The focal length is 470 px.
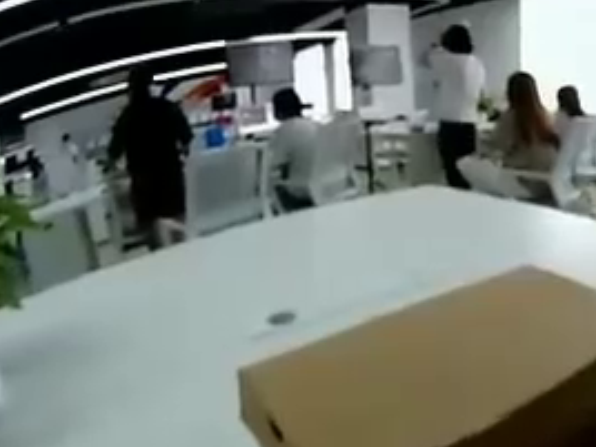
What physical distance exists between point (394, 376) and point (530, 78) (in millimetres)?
2548

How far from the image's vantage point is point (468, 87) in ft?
10.195

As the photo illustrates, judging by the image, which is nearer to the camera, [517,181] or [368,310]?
[368,310]

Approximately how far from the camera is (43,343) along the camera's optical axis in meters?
0.696

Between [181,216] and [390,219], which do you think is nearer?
[390,219]

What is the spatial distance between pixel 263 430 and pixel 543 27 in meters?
5.494

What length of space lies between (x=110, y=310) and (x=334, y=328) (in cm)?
43.8

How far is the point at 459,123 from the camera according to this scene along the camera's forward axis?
126.60 inches

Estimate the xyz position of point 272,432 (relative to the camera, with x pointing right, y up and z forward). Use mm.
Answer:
(-20, -125, 268)

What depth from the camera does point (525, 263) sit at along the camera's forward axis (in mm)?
669

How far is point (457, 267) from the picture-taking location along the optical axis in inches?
27.13

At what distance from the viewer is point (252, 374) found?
0.310m

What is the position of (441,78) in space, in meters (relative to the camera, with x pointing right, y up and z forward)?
(0.959, 1.071, 3.173)

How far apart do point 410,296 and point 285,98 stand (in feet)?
8.277

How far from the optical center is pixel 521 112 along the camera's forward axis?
93.00 inches

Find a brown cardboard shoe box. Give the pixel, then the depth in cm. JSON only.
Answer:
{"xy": [450, 410], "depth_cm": 23.5}

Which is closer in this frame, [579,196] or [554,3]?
[579,196]

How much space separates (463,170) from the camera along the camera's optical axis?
277.2 centimetres
